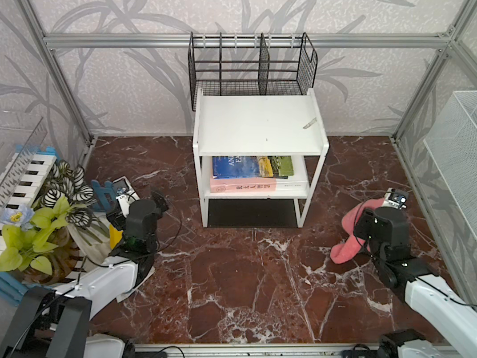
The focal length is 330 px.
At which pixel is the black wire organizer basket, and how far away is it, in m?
(277, 61), 1.053 m
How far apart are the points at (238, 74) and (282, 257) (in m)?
0.59
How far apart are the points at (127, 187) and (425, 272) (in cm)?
63.6
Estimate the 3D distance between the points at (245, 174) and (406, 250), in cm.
39.1
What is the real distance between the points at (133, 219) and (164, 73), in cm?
58.3
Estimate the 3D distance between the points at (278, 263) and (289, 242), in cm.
7.5
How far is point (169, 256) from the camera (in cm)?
93.6
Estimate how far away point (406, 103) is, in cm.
117.3
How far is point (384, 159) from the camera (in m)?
1.17
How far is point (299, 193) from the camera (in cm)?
85.6
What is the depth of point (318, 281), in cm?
88.6
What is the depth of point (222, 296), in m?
0.86
